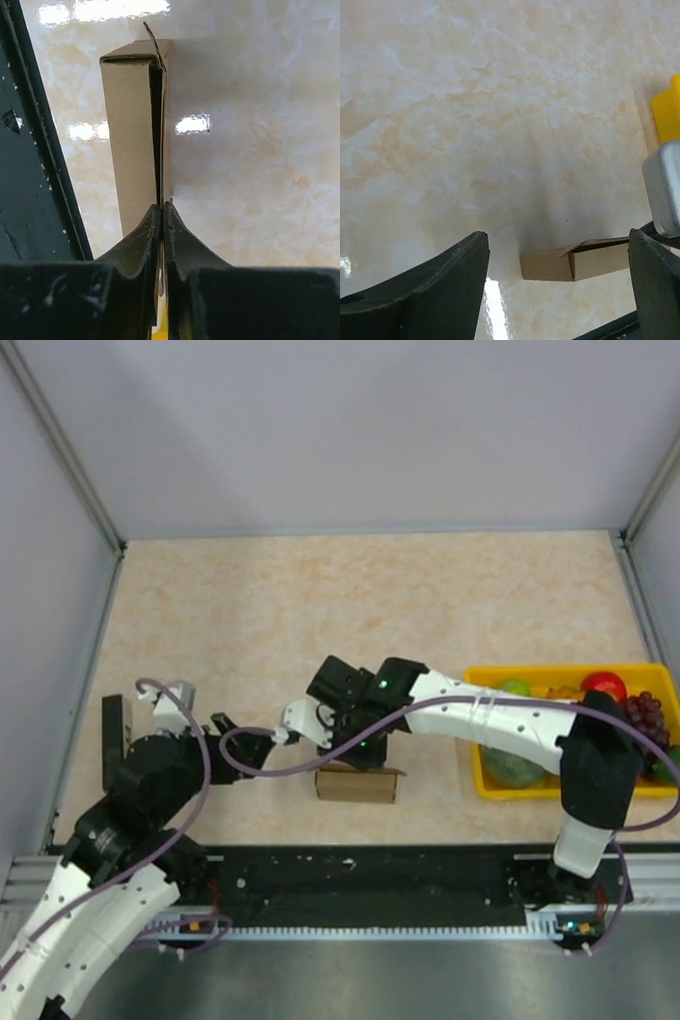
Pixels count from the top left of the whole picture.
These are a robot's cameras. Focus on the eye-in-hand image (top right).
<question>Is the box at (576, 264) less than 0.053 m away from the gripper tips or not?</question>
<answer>No.</answer>
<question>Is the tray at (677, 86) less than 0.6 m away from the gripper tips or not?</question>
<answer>Yes.</answer>
